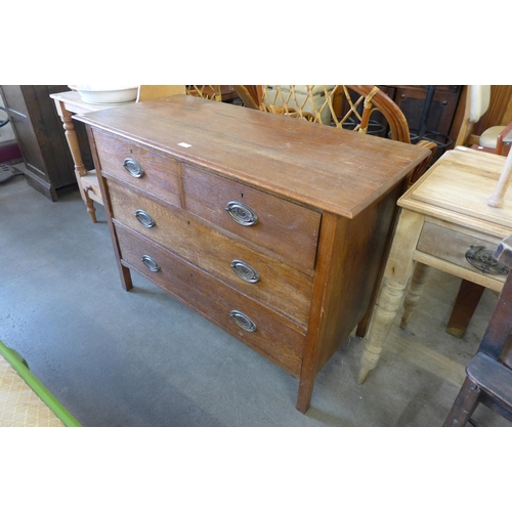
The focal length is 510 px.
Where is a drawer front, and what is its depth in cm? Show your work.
Location: (216, 252)
Endpoints: (108, 186), (308, 305)
Apparent span = √((308 - 108)² + (305 - 186)²) = 233 px
Real span ≈ 80.1 cm
Depth = focal length × real span / apparent span = 510 × 80.1 / 233 = 175.3 cm
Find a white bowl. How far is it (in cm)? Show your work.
Location: (105, 93)
Endpoints: (68, 86), (136, 95)
Apparent span = √((136 - 68)² + (95 - 86)²) = 69 px
Real span ≈ 32.3 cm
Depth = focal length × real span / apparent span = 510 × 32.3 / 69 = 238.7 cm
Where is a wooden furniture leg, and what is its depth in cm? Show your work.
Location: (390, 288)
Endpoints: (361, 382), (415, 212)
Apparent span = √((415 - 361)² + (382 - 212)²) = 178 px
Real span ≈ 57.9 cm
Depth = focal length × real span / apparent span = 510 × 57.9 / 178 = 165.9 cm
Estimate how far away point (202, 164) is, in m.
1.57
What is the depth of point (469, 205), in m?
1.48
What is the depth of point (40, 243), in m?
2.87
